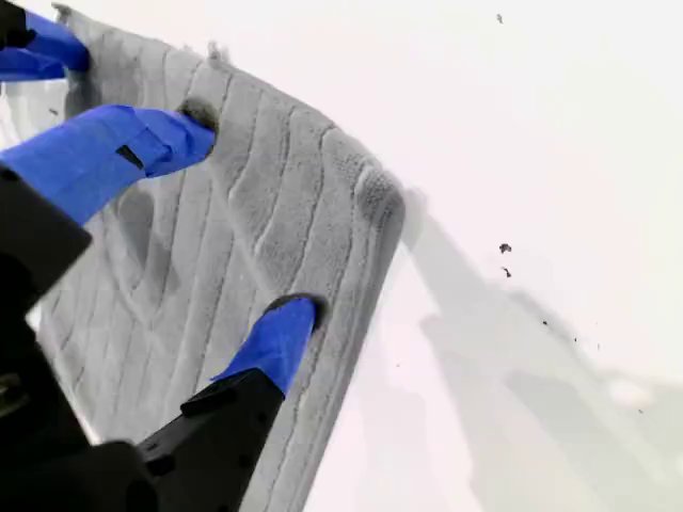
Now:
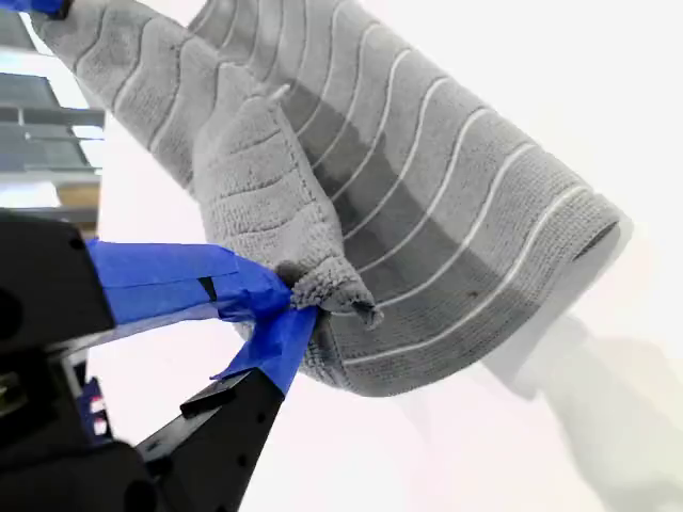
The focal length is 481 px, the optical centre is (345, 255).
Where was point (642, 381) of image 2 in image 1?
out of view
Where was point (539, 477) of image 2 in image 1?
out of view
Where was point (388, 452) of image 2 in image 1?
out of view
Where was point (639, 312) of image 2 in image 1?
out of view
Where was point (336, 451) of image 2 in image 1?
out of view
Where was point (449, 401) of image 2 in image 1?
out of view
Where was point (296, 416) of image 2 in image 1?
out of view
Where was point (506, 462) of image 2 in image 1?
out of view
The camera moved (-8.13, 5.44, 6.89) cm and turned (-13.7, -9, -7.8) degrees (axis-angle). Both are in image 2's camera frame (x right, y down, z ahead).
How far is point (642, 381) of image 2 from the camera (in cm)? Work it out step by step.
Match in image 1: out of view, so can't triangulate
Estimated depth ≈ 17.3 cm
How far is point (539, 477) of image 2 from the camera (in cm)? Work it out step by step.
Match in image 1: out of view, so can't triangulate
Estimated depth ≈ 20.7 cm
